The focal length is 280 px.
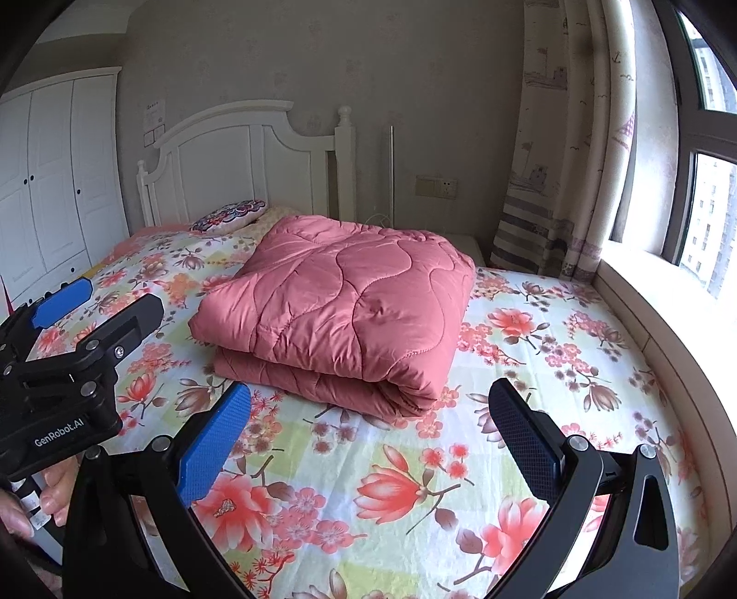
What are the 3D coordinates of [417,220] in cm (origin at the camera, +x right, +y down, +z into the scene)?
(21.4, -38.8, 126.1)

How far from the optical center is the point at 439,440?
23.1cm

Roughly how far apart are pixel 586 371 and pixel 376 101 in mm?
1278

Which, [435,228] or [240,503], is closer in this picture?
[240,503]

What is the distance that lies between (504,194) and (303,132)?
38.55 inches

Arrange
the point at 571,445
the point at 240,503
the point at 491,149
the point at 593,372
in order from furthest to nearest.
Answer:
the point at 491,149 → the point at 593,372 → the point at 240,503 → the point at 571,445

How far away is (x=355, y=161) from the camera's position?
120.0 cm

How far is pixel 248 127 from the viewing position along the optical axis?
120.3cm

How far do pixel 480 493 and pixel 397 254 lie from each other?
256 millimetres

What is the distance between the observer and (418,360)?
21.5 cm

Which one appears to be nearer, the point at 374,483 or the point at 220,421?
the point at 220,421

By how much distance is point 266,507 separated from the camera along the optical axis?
0.17 metres

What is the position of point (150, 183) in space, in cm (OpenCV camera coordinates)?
(-155.9, -87.3, 145.7)

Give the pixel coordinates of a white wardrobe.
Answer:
(51, 184)

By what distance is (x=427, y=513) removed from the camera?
0.17m

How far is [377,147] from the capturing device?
115.0 centimetres

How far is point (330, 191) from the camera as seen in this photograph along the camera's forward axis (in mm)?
1308

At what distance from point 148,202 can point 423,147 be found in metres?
1.92

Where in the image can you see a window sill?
(668, 295)
